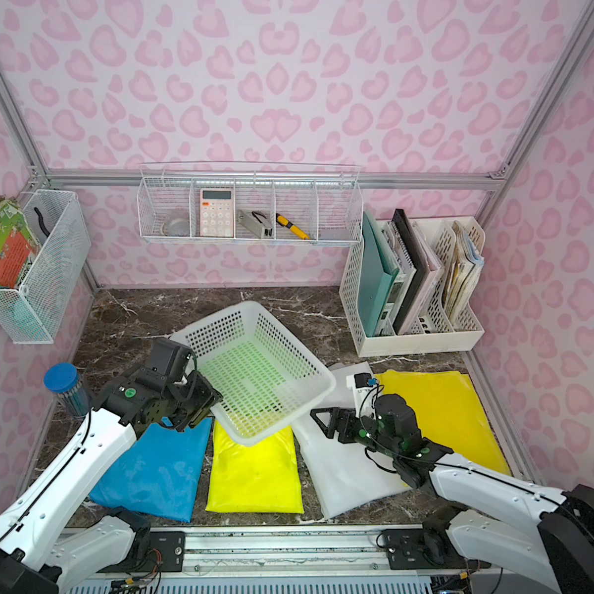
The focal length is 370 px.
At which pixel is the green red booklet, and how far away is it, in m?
(6, 243), 0.745 m
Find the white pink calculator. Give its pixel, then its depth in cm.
(217, 209), 96.7 cm
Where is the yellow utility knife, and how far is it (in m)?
(280, 219), 1.011 m
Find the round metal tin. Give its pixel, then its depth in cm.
(177, 225), 94.9 cm
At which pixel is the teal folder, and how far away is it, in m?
(378, 274), 0.834 m
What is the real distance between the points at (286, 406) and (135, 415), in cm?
44.8
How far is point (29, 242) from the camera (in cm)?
82.6
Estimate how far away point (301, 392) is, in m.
0.899
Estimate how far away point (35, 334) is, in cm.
80.0
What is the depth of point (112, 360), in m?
1.061
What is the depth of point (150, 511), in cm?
79.1
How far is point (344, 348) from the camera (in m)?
1.074
